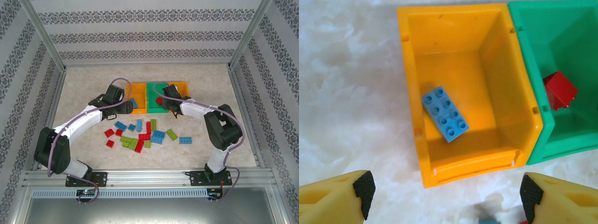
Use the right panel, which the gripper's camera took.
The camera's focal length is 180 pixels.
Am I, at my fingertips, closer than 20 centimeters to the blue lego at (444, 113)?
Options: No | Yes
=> Yes
